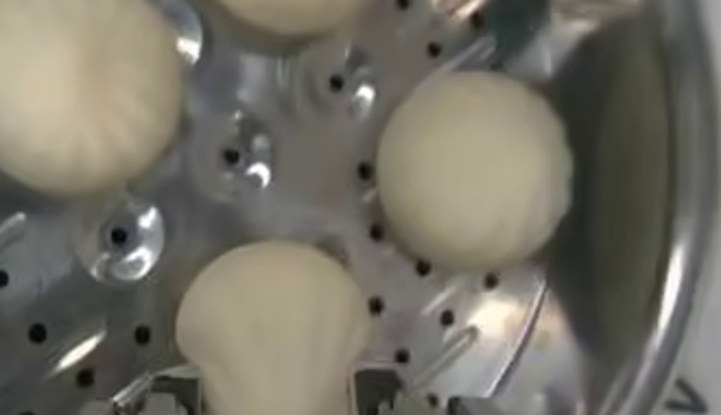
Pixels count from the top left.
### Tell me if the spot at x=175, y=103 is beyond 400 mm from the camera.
No

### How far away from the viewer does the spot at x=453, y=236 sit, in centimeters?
25.1 cm

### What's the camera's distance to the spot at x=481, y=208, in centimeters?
24.6 cm

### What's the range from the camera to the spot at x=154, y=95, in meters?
0.222 m

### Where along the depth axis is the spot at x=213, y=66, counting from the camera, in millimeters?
262 mm

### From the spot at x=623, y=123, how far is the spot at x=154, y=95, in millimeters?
163 mm

